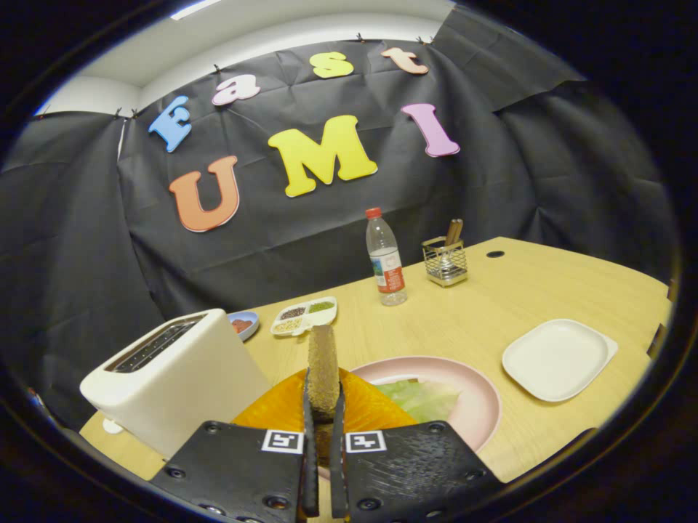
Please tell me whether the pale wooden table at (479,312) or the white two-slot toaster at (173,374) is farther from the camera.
The pale wooden table.
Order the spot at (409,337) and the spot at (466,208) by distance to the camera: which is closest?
The spot at (409,337).
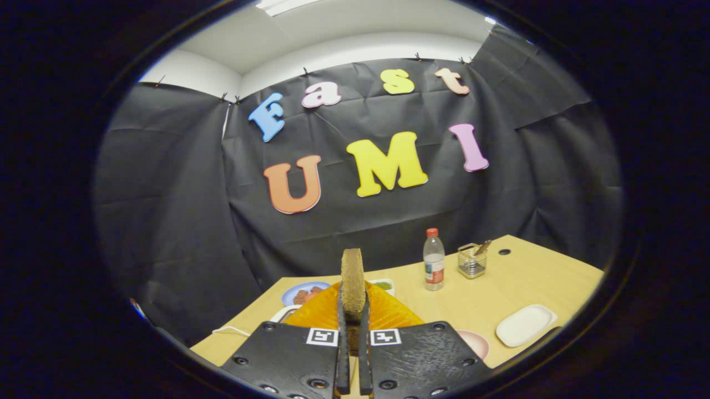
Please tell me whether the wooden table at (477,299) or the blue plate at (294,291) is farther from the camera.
The blue plate.
